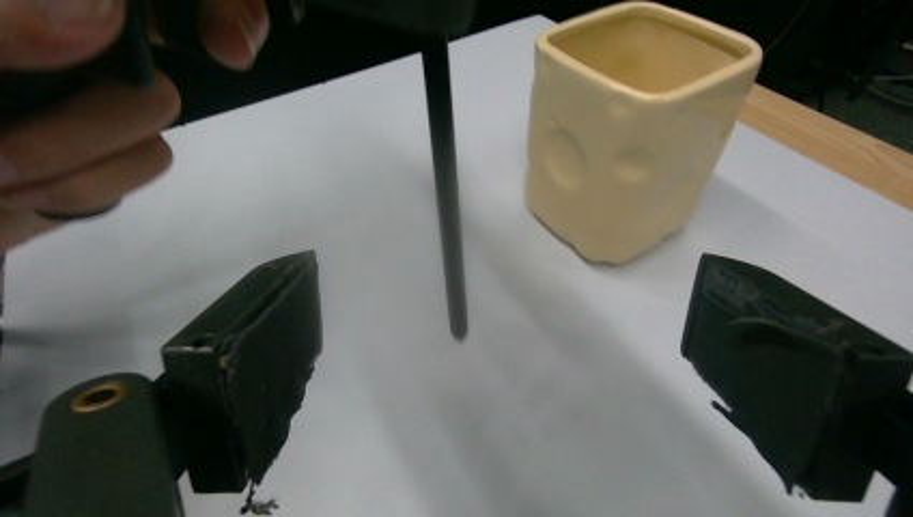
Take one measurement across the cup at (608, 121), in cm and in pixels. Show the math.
Real span ≈ 10.0 cm
Edge pixels: (532, 88), (711, 167)
Apparent span = sqrt((711 - 532)^2 + (167 - 88)^2) = 196 px
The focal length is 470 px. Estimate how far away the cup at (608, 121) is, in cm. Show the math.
Distance = focal length * real span / apparent span = 470 * 10.0 / 196 = 24.0 cm
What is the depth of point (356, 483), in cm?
20.1
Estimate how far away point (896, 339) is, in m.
0.233
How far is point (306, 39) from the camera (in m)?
0.463
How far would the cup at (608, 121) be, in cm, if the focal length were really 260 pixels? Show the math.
Distance = focal length * real span / apparent span = 260 * 10.0 / 196 = 13.3 cm
